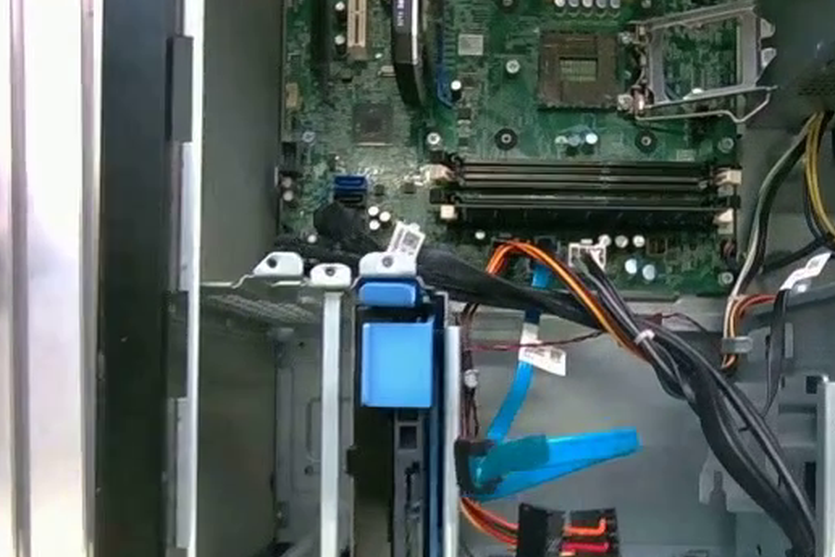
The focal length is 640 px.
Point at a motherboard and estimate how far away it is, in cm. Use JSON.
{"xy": [483, 113], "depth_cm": 34.1}
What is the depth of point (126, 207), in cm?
18.2
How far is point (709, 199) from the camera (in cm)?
32.9
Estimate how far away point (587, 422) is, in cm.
35.8
